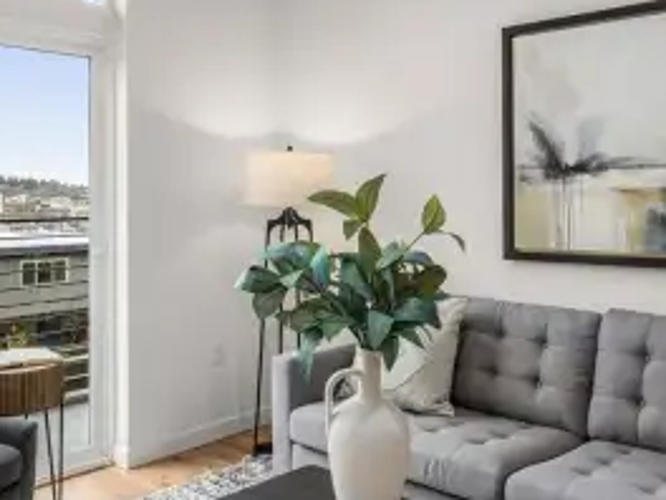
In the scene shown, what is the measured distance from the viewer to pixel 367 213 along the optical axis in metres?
2.01

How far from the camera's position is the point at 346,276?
197 cm

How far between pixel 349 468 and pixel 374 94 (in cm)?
240

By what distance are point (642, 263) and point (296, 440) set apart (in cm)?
151

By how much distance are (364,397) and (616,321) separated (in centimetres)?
140

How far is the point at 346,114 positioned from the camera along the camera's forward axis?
13.3 ft

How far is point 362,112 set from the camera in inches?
157

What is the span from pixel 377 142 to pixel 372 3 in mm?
707

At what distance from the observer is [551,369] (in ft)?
10.0

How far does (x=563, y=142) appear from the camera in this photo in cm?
329

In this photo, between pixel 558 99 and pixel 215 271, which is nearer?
pixel 558 99

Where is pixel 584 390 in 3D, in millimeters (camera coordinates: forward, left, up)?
(3002, -915, -506)

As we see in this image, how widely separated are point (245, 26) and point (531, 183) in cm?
178

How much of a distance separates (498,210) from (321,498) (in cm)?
177

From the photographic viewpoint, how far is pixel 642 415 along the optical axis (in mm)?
2825

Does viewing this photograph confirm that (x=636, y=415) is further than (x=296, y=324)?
Yes

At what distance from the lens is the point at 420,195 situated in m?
3.80

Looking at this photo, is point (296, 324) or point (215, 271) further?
point (215, 271)

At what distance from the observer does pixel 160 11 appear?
3719mm

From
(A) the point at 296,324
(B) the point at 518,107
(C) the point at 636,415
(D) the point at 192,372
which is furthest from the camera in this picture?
(D) the point at 192,372

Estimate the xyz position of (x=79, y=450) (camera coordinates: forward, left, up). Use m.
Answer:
(3.68, 1.19, -0.93)

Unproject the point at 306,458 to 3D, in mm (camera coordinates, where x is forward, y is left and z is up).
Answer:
(3138, 112, -807)

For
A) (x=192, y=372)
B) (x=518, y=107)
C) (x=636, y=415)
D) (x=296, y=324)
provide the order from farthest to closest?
1. (x=192, y=372)
2. (x=518, y=107)
3. (x=636, y=415)
4. (x=296, y=324)
